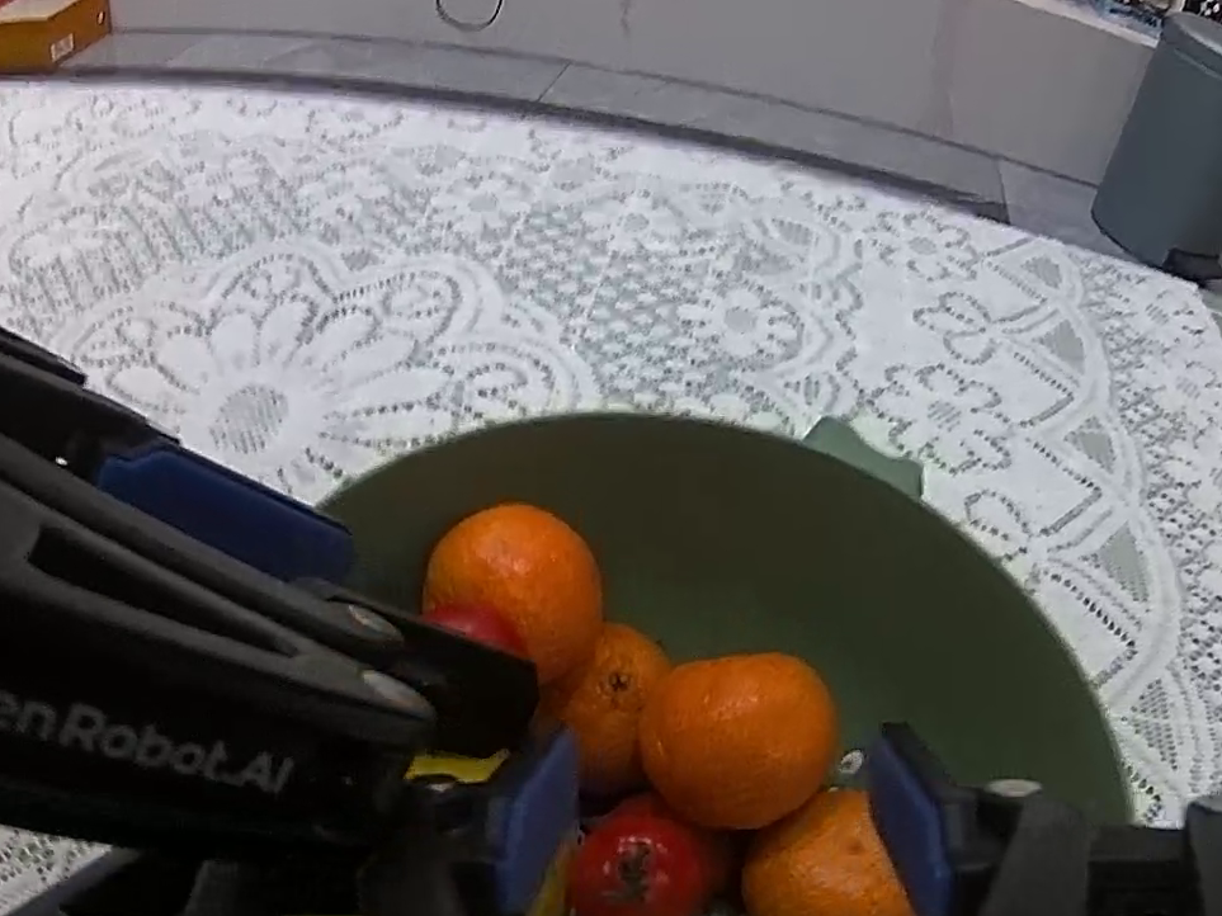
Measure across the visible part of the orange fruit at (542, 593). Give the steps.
Actual size ~ 4.3 cm
Edges: (444, 535), (599, 628)
Apparent size = sqrt((599 - 444)**2 + (628 - 535)**2) = 181 px
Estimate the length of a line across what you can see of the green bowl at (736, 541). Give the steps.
Actual size ~ 16.1 cm
Edges: (419, 449), (1075, 662)
Apparent size = sqrt((1075 - 419)**2 + (662 - 449)**2) = 690 px
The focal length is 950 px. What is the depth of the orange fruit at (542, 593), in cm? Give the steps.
Distance from the camera = focal length * actual size / apparent size = 950 * 4.3 / 181 = 22.6 cm
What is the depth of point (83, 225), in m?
0.40
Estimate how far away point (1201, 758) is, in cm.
29.3
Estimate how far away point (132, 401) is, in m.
0.32
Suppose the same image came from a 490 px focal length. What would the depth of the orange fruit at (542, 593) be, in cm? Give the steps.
Distance from the camera = focal length * actual size / apparent size = 490 * 4.3 / 181 = 11.6 cm
